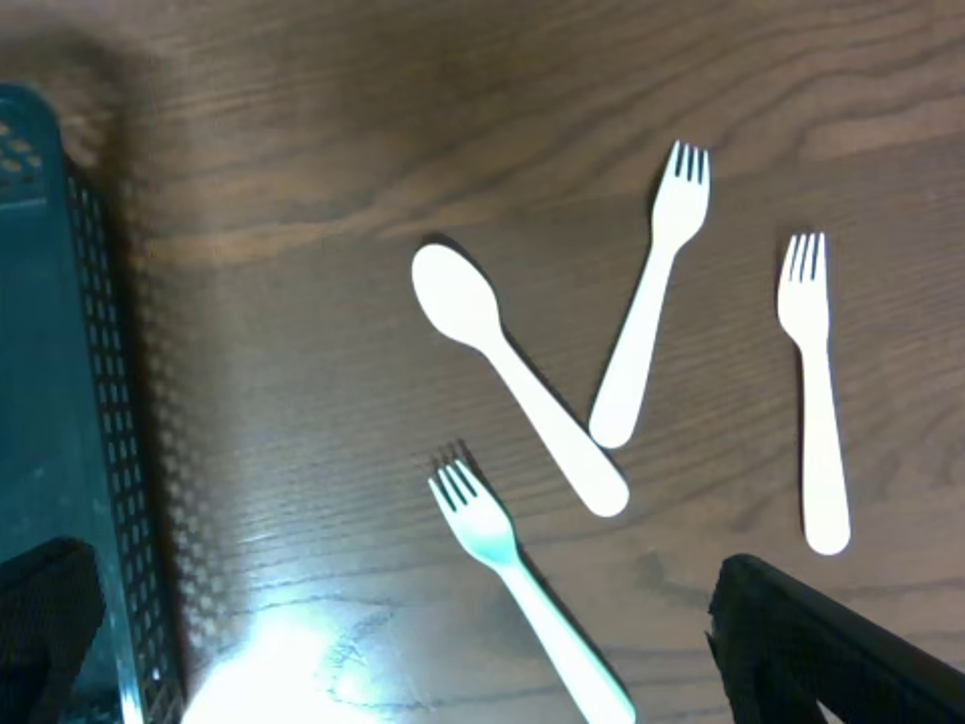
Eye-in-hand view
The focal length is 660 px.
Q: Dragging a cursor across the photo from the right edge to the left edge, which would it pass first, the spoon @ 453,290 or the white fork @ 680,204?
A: the white fork
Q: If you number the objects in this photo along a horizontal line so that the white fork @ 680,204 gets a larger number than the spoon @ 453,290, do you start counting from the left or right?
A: left
